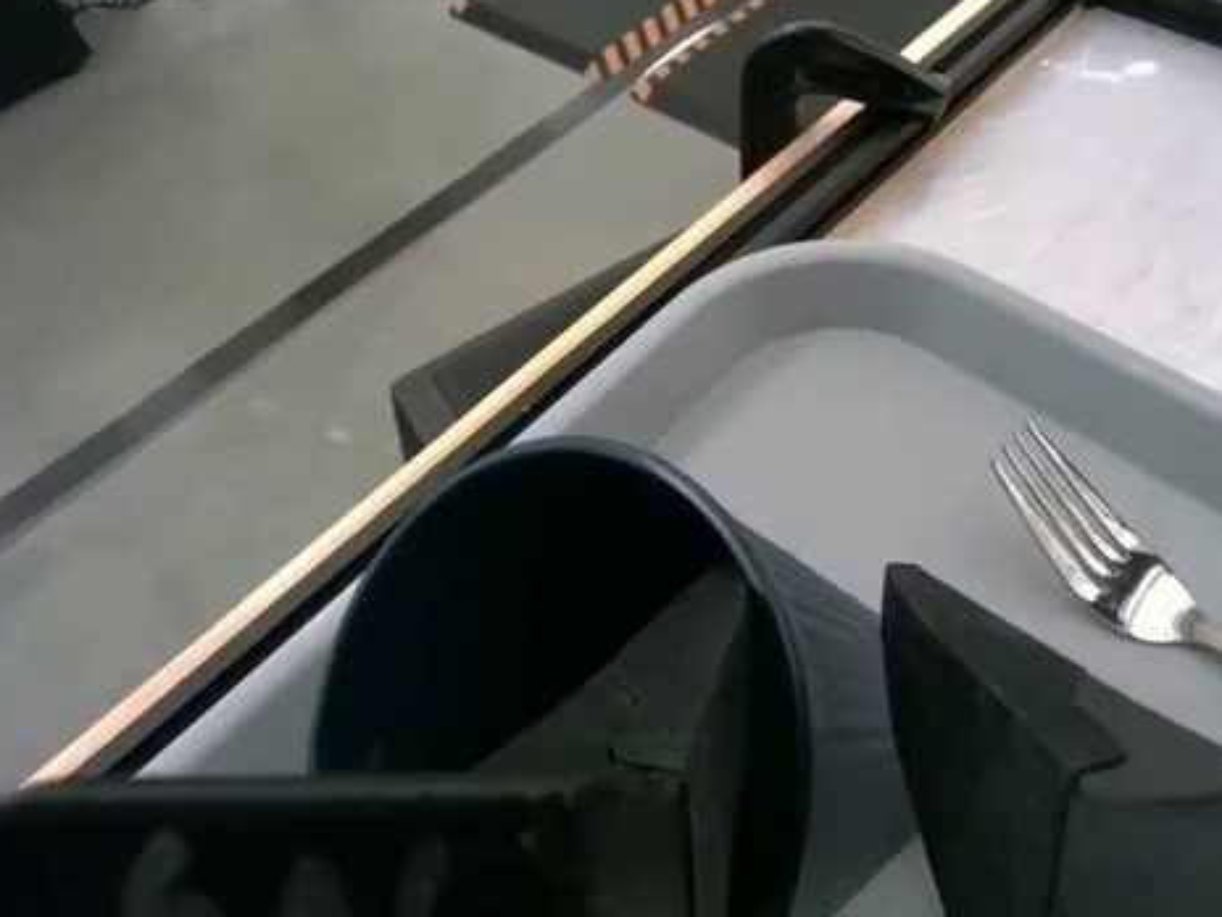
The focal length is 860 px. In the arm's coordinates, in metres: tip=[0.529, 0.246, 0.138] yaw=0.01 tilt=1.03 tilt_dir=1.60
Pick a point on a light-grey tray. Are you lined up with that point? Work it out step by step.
Light-grey tray: pixel (865, 364)
Where the gripper would land if lowered straight down: (799, 839)
Offset right in the picture ≈ 0.026 m
Offset up in the picture ≈ 0.141 m
Picture right, in the arm's axes = (cos(yaw), sin(yaw)) = (cos(0.01), sin(0.01)) = (1.000, 0.010)
Picture up, in the arm's axes = (-sin(yaw), cos(yaw)) = (-0.010, 1.000)
Move = offset right × picture right + offset up × picture up = 0.026 × (1.000, 0.010) + 0.141 × (-0.010, 1.000) = (0.025, 0.141) m
Target = tip + move = (0.529, 0.246) + (0.025, 0.141) = (0.554, 0.387) m
Length of the move = √(0.025² + 0.141²) = 0.143 m
Lined up (within 0.02 m)? 0.143 ≥ 0.02, so no
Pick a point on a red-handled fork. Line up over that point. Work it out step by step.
Red-handled fork: pixel (1207, 623)
Where the gripper would land if lowered straight down: (799, 839)
Offset right in the picture ≈ 0.108 m
Offset up in the picture ≈ 0.050 m
Picture right, in the arm's axes = (cos(yaw), sin(yaw)) = (cos(0.01), sin(0.01)) = (1.000, 0.010)
Picture up, in the arm's axes = (-sin(yaw), cos(yaw)) = (-0.010, 1.000)
Move = offset right × picture right + offset up × picture up = 0.108 × (1.000, 0.010) + 0.050 × (-0.010, 1.000) = (0.107, 0.051) m
Target = tip + move = (0.529, 0.246) + (0.107, 0.051) = (0.636, 0.297) m
Length of the move = √(0.107² + 0.051²) = 0.119 m
Lined up before the move (within 0.02 m)? 0.119 ≥ 0.02, so no
